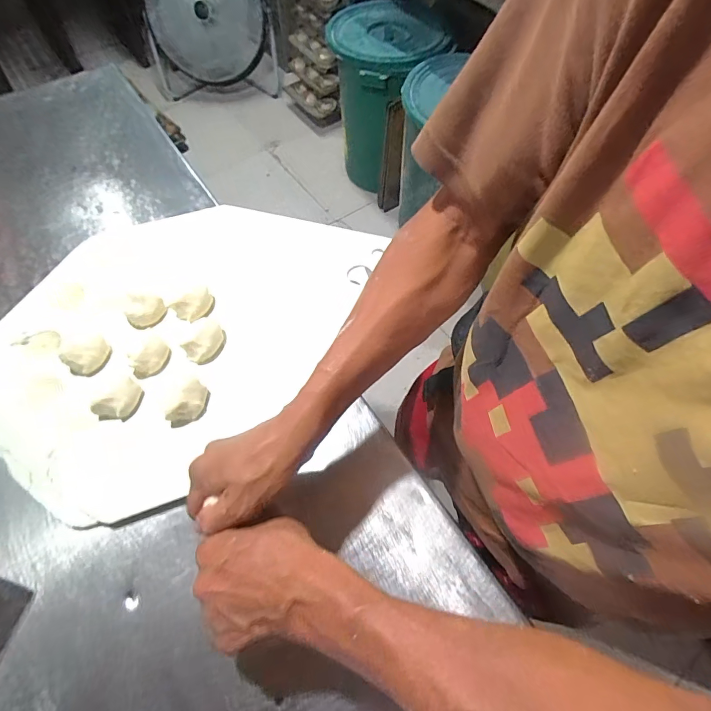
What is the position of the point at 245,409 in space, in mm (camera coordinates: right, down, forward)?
(-128, 63, 466)

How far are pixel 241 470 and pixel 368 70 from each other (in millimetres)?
1401

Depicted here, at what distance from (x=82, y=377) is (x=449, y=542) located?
442mm

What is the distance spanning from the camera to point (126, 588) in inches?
14.71

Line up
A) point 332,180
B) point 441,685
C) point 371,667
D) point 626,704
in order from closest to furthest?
point 626,704 → point 441,685 → point 371,667 → point 332,180

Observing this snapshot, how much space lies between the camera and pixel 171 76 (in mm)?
1913

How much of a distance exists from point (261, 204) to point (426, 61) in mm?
781

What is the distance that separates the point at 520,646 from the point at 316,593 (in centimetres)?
12.6

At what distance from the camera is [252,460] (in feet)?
1.013

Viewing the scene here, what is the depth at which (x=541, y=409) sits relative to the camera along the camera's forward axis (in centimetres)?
26.7

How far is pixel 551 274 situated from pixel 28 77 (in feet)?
9.233

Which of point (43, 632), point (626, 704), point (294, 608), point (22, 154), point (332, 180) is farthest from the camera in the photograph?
point (332, 180)

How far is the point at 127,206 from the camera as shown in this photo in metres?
0.603

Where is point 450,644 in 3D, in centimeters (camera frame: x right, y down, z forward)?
(5.4, 16.4, 22.6)

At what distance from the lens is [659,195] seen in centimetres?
16.8

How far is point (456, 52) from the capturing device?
4.186 feet

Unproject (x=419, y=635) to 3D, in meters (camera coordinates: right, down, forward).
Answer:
(0.038, 0.164, 0.234)

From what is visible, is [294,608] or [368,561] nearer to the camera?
[294,608]

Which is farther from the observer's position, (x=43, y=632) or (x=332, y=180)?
(x=332, y=180)

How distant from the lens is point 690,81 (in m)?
0.150

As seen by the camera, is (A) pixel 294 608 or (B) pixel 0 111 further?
(B) pixel 0 111

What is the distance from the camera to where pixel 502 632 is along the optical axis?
23.0 cm

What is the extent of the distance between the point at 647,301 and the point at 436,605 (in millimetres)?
328
